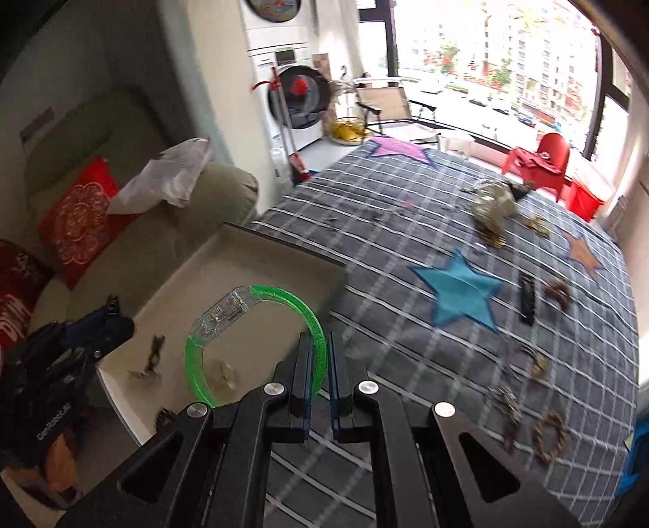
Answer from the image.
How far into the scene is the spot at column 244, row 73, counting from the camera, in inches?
32.2

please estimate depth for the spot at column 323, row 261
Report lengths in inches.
11.2

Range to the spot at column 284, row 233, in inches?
14.4

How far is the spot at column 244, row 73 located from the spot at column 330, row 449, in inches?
51.1

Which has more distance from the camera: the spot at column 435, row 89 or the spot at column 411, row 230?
spot at column 435, row 89

